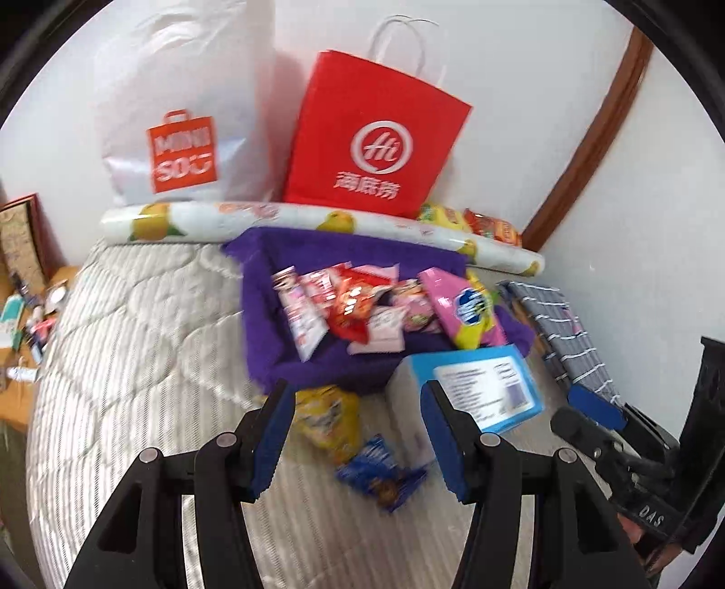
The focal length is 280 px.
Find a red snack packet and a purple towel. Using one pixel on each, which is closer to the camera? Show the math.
Red snack packet: at (358, 289), depth ~ 27.0 cm
Purple towel: at (265, 250), depth ~ 30.1 cm
Depths: 27.0 < 30.1
Closer: red snack packet
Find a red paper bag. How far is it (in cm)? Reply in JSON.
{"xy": [376, 132], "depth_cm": 31.5}
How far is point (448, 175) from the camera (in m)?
0.517
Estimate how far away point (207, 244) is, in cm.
32.3
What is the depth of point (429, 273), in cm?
27.4
